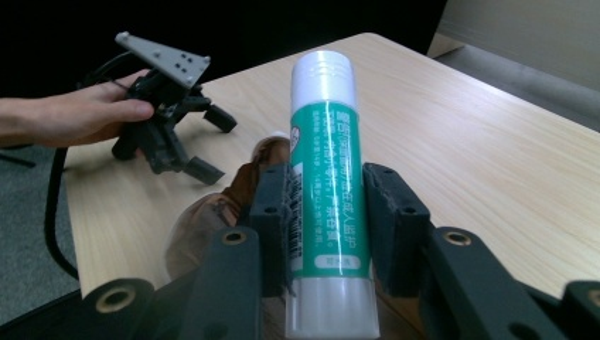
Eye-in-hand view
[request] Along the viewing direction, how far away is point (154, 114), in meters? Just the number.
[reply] 0.323
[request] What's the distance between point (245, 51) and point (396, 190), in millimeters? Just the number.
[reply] 934
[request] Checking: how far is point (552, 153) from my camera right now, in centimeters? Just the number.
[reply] 37.9
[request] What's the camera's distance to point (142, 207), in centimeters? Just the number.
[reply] 33.2
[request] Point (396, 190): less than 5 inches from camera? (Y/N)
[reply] Y
